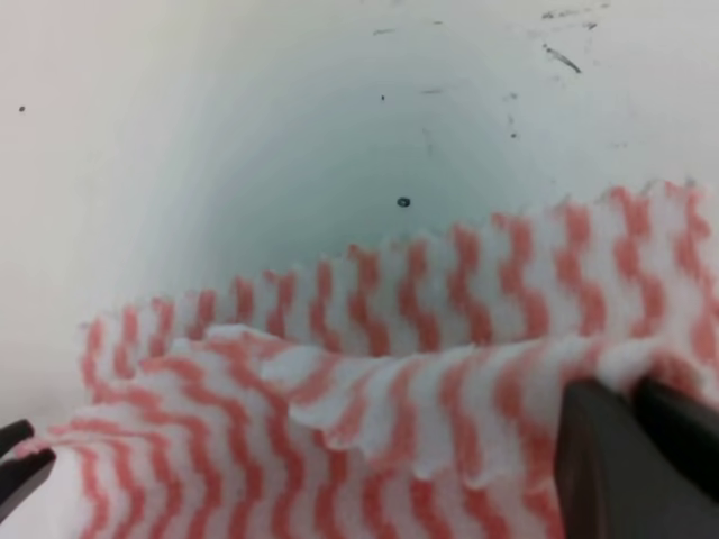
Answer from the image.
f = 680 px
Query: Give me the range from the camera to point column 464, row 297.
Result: 18.1 centimetres
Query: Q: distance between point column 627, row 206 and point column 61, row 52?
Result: 20.4 centimetres
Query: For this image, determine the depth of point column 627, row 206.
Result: 17.5 centimetres
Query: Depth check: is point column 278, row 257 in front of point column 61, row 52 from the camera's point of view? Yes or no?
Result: Yes
